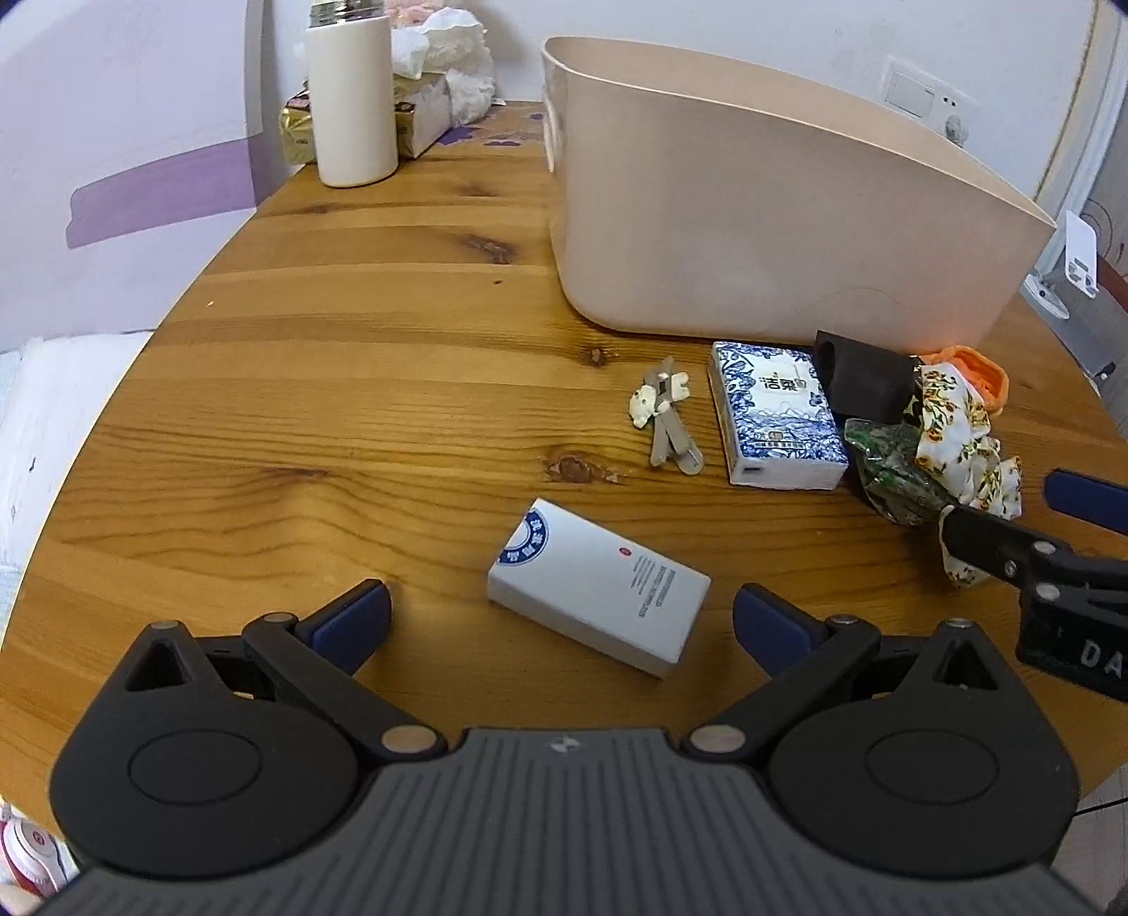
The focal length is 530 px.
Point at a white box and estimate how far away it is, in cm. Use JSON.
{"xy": [600, 585], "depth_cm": 14.6}
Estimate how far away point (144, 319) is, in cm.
57.9
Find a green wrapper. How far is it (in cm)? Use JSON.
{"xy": [889, 459], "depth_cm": 16.9}
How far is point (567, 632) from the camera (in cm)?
14.6
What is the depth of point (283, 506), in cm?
16.9
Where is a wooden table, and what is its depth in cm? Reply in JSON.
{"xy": [318, 339], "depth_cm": 22.6}
